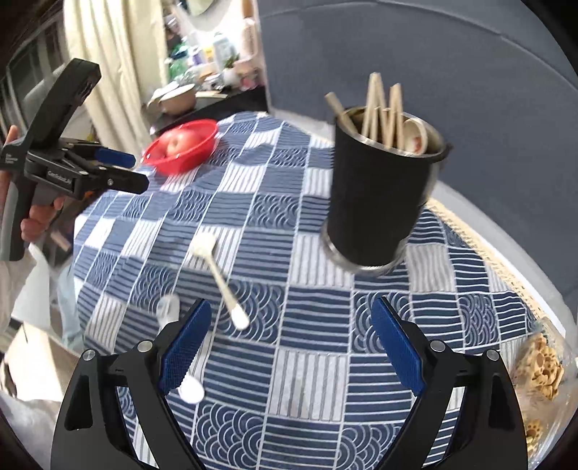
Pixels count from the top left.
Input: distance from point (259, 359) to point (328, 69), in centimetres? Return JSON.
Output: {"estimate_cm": 52.1}
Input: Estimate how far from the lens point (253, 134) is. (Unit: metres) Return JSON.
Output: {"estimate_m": 0.475}
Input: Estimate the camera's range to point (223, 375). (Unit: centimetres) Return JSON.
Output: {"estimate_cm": 19.3}
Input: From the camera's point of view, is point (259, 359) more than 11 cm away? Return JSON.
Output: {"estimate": true}
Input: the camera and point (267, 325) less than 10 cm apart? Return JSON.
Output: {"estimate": false}
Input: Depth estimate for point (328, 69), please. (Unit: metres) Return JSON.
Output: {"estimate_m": 0.363}
